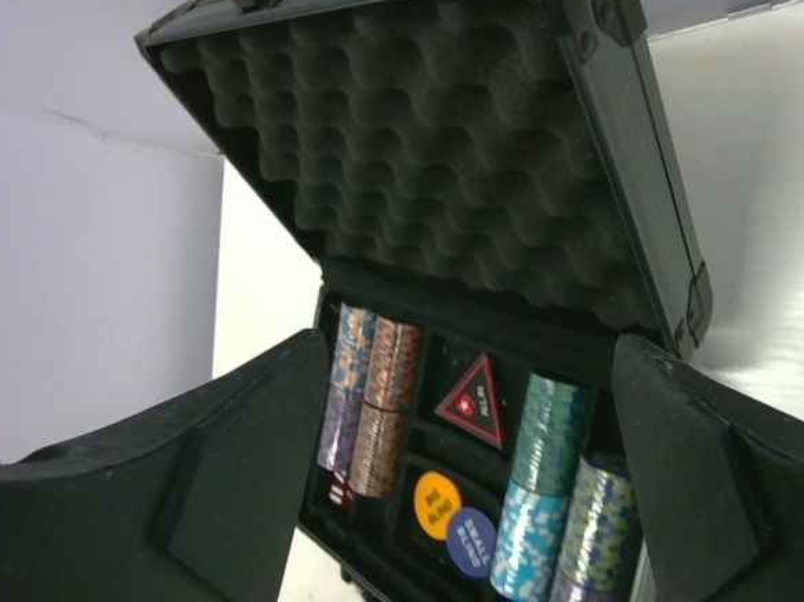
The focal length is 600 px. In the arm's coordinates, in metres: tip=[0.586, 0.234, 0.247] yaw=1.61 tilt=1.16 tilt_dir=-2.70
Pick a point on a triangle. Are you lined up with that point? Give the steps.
Triangle: pixel (470, 408)
Going straight down, the gripper lands at: (759, 345)
Gap right in the picture ≈ -0.198 m
Gap up in the picture ≈ -0.043 m
Picture right, in the arm's axes = (cos(yaw), sin(yaw)) = (cos(1.61), sin(1.61)) = (-0.039, 0.999)
Picture up, in the arm's axes = (-sin(yaw), cos(yaw)) = (-0.999, -0.039)
Move = gap right × picture right + gap up × picture up = -0.198 × (-0.039, 0.999) + (-0.043) × (-0.999, -0.039) = (0.051, -0.196) m
New position = tip + move = (0.586, 0.234) + (0.051, -0.196) = (0.637, 0.038) m
Distance to move = √(0.051² + (-0.196)²) = 0.203 m
Lined up (within 0.02 m)? 0.203 ≥ 0.02, so no
